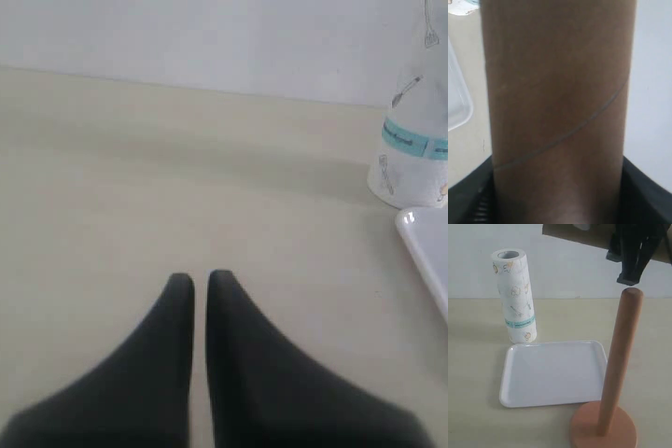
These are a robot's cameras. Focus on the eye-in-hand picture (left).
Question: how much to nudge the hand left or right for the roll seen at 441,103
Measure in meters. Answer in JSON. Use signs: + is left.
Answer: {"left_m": -0.20}

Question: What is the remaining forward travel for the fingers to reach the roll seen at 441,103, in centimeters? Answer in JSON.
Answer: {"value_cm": 29}

